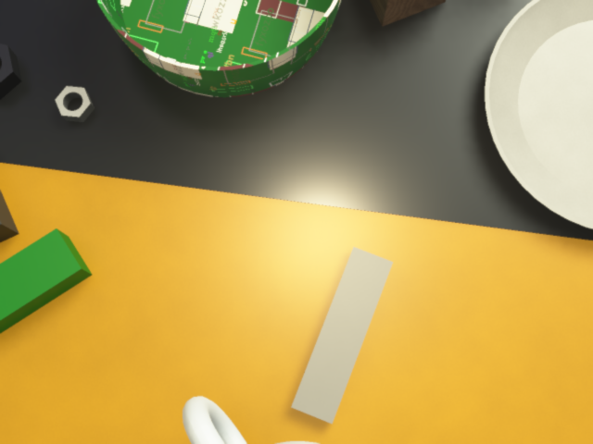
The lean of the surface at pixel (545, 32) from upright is 64°.
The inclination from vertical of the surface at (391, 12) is 0°.
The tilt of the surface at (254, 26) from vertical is 90°.
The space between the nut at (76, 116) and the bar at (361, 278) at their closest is 15.4 centimeters.
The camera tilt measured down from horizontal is 78°.
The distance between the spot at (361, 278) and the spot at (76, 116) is 16.8 centimeters.
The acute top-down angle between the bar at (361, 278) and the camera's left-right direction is 68°.
